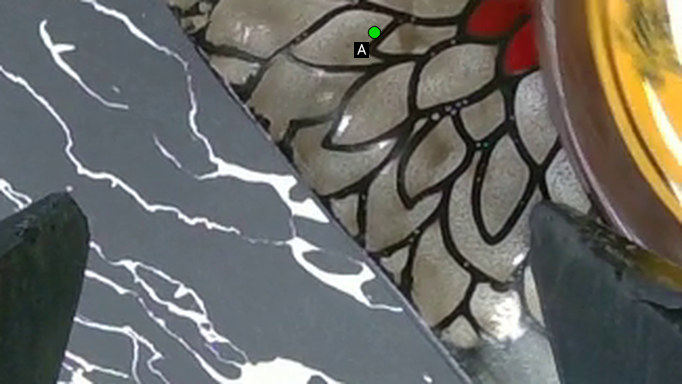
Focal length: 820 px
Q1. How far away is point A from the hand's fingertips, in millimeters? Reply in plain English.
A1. The gap between the jaw tips and point A is about 38 mm.

